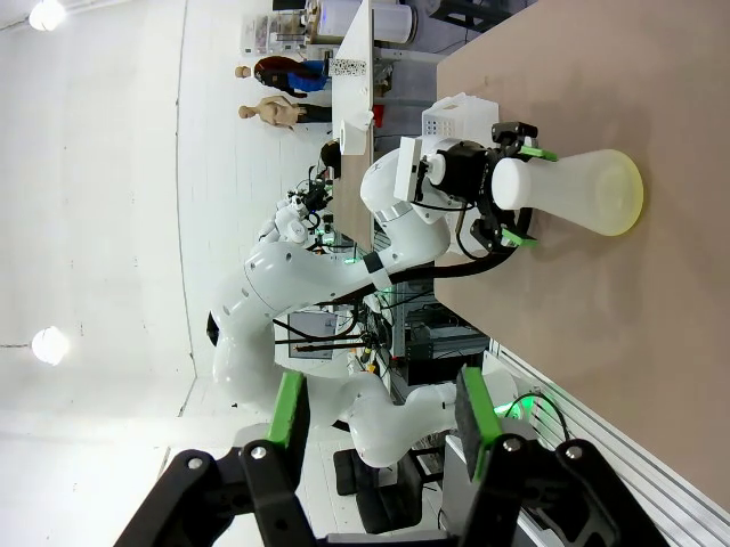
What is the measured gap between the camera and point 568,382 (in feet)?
1.764

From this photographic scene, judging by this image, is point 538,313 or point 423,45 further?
point 423,45

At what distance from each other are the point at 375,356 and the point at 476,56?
64.39 inches

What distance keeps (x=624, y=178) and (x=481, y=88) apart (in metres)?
0.428

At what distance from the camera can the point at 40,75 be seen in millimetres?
3208

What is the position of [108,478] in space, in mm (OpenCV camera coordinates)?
(-2111, 1615, 2647)

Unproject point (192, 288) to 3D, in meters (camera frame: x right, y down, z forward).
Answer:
(-1.890, 0.089, 4.208)

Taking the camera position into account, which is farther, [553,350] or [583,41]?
[553,350]

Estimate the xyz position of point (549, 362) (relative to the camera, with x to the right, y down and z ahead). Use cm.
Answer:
(27.9, 12.6, 58.5)

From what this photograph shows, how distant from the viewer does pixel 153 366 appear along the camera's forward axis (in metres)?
4.250

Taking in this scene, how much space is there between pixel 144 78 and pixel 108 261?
6.623ft

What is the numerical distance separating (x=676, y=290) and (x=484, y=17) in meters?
1.994

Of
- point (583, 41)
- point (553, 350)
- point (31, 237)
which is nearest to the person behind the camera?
point (583, 41)

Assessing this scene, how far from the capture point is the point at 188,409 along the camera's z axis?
12.257 feet

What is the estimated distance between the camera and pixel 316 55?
3.852 metres

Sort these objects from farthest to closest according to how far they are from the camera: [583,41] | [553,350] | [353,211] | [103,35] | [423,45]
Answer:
[103,35], [423,45], [353,211], [553,350], [583,41]

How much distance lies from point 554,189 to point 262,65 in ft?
12.500

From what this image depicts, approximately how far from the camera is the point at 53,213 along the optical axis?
361.0cm

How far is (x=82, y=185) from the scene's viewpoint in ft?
11.986

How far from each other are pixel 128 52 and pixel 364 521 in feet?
15.956

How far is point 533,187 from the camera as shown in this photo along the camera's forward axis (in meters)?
0.373

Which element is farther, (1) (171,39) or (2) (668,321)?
(1) (171,39)

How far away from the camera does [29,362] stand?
380.2 centimetres
